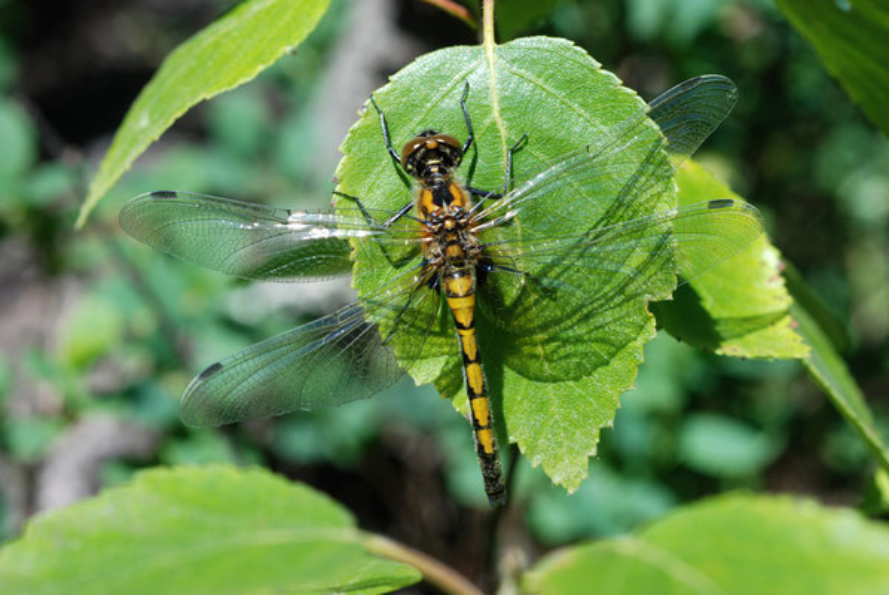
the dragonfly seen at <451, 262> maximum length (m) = 0.059
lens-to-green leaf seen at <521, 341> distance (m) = 0.113
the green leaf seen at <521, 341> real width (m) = 0.030
